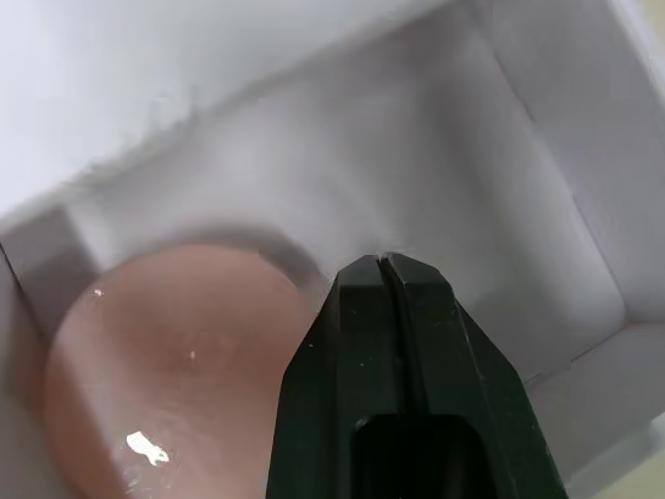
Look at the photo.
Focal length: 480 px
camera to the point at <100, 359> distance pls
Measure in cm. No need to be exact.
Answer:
Depth: 9 centimeters.
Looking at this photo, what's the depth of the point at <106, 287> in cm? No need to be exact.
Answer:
Looks like 9 centimeters.
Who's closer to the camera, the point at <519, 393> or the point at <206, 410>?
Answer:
The point at <519, 393> is nearer the lens.
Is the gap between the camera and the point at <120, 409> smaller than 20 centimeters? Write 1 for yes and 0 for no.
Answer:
1
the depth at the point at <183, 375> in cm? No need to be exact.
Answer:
Somewhere near 9 centimeters.
